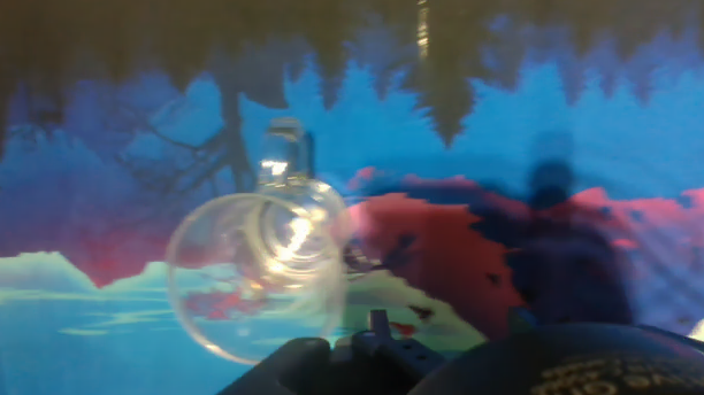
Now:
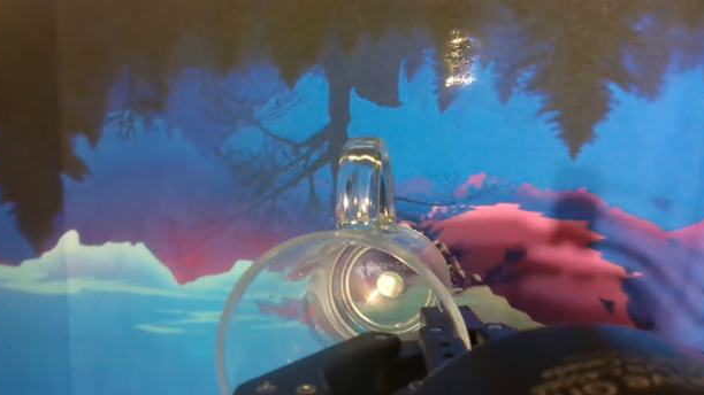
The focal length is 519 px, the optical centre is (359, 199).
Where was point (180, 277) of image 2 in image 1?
[97, 281]
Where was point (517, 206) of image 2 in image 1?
[404, 194]
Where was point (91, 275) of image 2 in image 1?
[10, 284]
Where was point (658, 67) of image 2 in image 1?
[516, 60]
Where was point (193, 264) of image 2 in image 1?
[108, 268]
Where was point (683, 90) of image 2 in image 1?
[540, 80]
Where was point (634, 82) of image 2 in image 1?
[494, 76]
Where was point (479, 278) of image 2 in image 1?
[378, 262]
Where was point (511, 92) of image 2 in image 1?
[386, 90]
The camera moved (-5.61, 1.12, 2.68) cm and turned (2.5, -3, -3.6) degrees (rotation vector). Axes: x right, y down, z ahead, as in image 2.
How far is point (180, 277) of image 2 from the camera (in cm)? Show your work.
Same point in image 1: (97, 281)
Lens distortion: small
With the camera's turn undone = (97, 281) rotated by (-2.5, 3, 3.6) degrees = (123, 286)
Parallax in x = 123 - 180 = -57 px
Pixels from centre = 123 - 359 = -236 px
Depth = (focal length * move right - pixels from centre * move ahead) / parallax = (519 * (-5.61) - (-236) * 2.68) / (-57) = (-2911.59 - (-632.48)) / (-57) = -2279.11 / (-57) = 40.0 cm
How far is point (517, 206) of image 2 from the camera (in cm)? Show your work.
Same point in image 1: (404, 194)
Lens distortion: small
With the camera's turn undone = (404, 194) rotated by (-2.5, 3, 3.6) degrees = (431, 220)
Parallax in x = 431 - 517 = -86 px
Pixels from centre = 431 - 359 = 72 px
Depth = (focal length * move right - pixels from centre * move ahead) / parallax = (519 * (-5.61) - 72 * 2.68) / (-86) = (-2911.59 - 192.96) / (-86) = -3104.55 / (-86) = 36.1 cm
